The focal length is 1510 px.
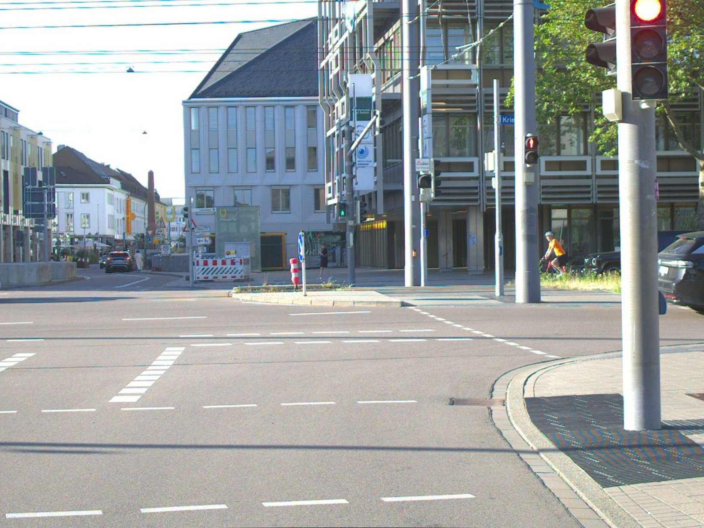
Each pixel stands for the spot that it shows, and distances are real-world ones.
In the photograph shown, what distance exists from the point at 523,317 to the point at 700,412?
1264 centimetres

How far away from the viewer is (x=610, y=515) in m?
8.31

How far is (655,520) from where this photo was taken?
8.06 metres

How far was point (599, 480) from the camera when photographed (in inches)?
366

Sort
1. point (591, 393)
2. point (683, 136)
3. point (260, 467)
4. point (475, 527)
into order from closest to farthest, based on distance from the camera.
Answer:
point (475, 527), point (260, 467), point (591, 393), point (683, 136)

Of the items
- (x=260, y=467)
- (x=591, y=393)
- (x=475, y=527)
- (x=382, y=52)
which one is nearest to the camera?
(x=475, y=527)

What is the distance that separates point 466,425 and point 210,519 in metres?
4.22

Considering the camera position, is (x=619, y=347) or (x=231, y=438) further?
(x=619, y=347)

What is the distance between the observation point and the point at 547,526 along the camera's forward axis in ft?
26.0

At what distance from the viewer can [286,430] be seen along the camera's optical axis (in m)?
11.7

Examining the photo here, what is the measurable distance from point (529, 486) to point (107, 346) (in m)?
12.0

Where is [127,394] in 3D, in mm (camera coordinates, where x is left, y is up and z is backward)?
(2159, -1240, -14476)

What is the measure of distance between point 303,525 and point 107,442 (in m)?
3.44

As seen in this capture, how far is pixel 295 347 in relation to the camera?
66.3ft

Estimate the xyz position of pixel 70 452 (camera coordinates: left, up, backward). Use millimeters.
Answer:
(1960, -1302, -10484)

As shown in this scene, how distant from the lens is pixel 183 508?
8.50 metres

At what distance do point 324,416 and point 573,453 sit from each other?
2.73 metres

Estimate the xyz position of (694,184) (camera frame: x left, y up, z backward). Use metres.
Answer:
(-15.19, 3.53, -67.06)

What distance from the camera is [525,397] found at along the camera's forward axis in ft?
46.0

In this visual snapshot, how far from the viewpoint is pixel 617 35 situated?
6323 centimetres

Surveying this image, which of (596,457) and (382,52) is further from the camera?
(382,52)

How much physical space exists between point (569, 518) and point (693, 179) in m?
60.4

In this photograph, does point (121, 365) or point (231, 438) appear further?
point (121, 365)
